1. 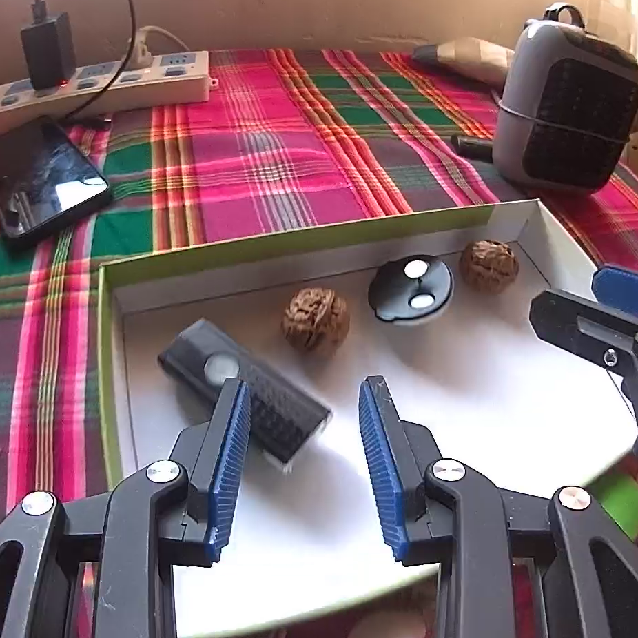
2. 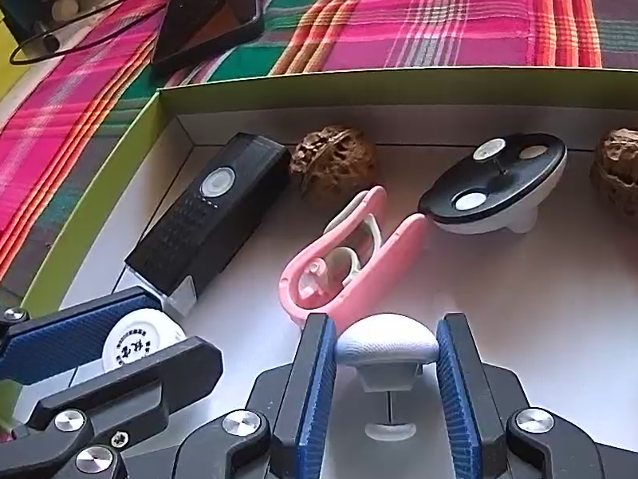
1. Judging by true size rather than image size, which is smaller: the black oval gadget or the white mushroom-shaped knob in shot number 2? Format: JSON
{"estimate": "white mushroom-shaped knob"}
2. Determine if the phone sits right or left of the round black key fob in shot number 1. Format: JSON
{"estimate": "left"}
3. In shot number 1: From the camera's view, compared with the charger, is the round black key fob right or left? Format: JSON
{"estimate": "right"}
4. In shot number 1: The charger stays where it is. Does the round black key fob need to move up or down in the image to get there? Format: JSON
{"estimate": "up"}
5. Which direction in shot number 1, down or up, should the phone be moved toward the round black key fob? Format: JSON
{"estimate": "down"}
